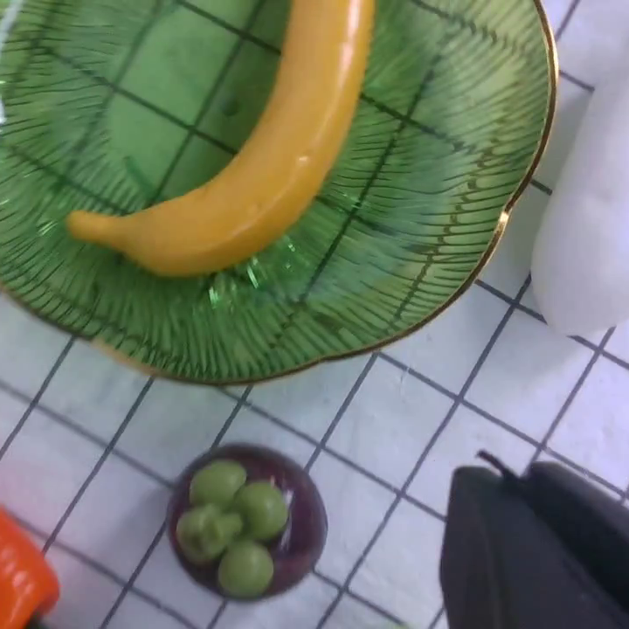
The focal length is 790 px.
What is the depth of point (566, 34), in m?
0.357
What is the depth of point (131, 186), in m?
0.366
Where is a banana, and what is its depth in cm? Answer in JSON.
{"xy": [195, 234], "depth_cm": 31.5}
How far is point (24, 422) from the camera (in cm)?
36.0
